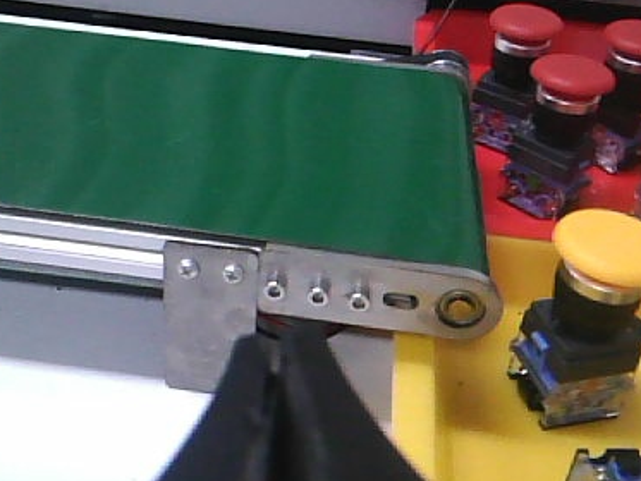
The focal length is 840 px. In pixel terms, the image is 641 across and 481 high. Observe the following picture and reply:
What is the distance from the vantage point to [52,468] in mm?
298

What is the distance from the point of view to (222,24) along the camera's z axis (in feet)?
1.944

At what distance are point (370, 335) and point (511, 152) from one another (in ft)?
0.533

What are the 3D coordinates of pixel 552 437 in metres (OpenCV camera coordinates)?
(0.084, 0.071, 0.320)

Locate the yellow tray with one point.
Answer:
(492,462)

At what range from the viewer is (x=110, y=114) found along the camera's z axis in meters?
0.350

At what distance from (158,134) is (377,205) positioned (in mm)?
97

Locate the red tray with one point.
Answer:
[445,33]

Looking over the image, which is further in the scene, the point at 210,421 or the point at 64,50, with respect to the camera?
the point at 64,50

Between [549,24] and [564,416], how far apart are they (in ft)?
0.701

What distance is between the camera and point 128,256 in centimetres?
29.7

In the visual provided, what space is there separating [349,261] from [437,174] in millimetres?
67

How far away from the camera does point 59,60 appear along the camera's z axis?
1.260ft

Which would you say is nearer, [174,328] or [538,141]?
[174,328]

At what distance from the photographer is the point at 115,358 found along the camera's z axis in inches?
13.06

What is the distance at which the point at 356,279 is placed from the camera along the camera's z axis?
11.21 inches

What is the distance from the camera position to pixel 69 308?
32.0cm

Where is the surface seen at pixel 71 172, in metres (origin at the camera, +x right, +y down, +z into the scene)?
(-0.094, -0.026, 0.314)

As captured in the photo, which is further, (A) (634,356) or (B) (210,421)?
(A) (634,356)
